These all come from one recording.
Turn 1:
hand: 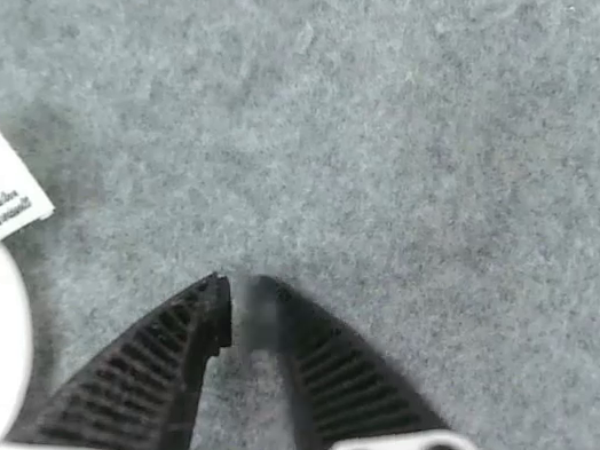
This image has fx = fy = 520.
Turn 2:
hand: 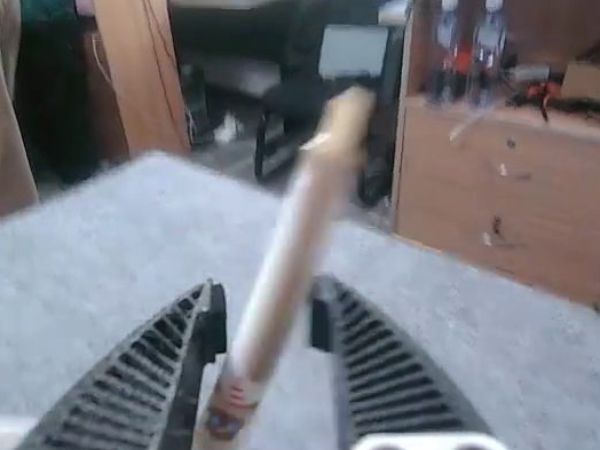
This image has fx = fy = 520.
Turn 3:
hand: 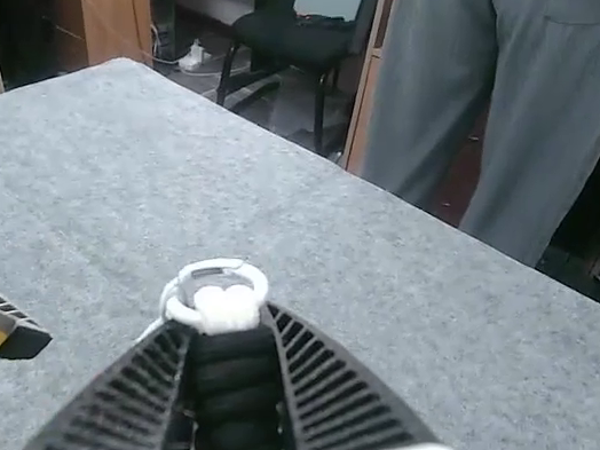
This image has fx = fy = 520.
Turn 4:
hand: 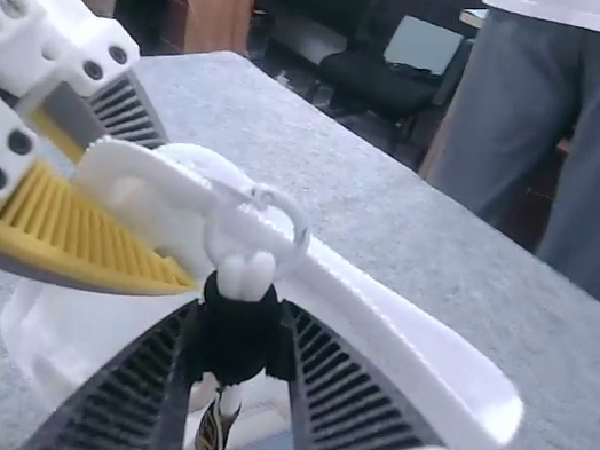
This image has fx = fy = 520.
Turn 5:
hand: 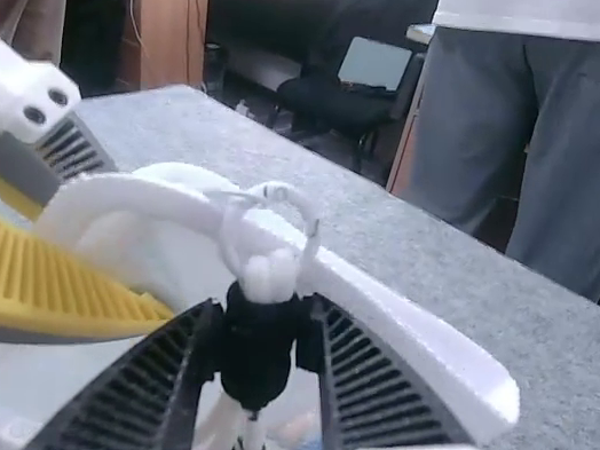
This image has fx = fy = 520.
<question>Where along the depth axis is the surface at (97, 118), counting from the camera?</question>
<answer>63.5 cm</answer>
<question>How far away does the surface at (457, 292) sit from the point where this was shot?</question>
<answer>44.2 cm</answer>
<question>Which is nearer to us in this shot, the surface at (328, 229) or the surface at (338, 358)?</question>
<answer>the surface at (338, 358)</answer>
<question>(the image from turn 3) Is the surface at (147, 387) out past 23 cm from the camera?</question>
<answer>nope</answer>
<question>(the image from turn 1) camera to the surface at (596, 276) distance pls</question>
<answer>15.7 cm</answer>
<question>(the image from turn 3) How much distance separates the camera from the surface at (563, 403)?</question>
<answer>38.4 cm</answer>
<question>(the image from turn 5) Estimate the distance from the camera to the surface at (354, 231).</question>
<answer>48.6 cm</answer>
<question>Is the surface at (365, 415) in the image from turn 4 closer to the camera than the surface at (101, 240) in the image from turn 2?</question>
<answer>yep</answer>
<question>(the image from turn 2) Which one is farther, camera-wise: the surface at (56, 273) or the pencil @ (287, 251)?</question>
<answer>the surface at (56, 273)</answer>
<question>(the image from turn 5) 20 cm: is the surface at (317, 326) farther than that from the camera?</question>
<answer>nope</answer>
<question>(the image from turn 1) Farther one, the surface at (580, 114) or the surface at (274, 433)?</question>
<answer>the surface at (580, 114)</answer>
